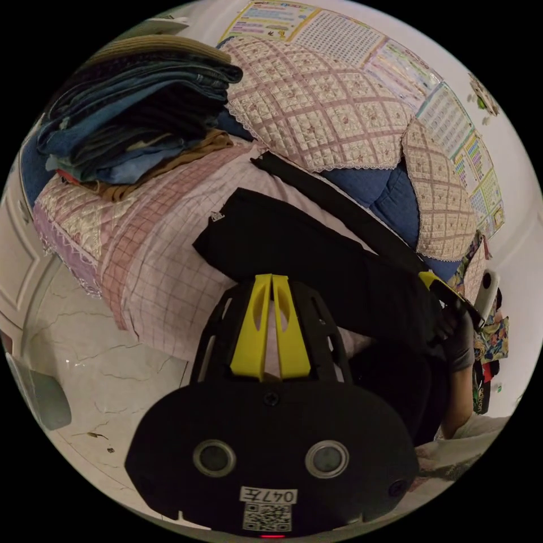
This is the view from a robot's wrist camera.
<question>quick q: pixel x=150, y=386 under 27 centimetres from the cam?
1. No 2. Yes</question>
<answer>1</answer>
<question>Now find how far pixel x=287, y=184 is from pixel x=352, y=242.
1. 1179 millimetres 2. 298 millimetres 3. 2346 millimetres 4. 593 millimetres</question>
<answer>2</answer>
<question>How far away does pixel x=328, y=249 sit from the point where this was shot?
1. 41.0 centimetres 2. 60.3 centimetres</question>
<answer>1</answer>
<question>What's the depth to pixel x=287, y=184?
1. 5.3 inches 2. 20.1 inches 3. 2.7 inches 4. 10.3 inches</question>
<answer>2</answer>
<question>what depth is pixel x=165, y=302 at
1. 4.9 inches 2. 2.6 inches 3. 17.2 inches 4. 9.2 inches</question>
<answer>4</answer>
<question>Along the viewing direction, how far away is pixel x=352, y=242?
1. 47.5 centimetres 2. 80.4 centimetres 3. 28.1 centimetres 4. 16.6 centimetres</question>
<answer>1</answer>
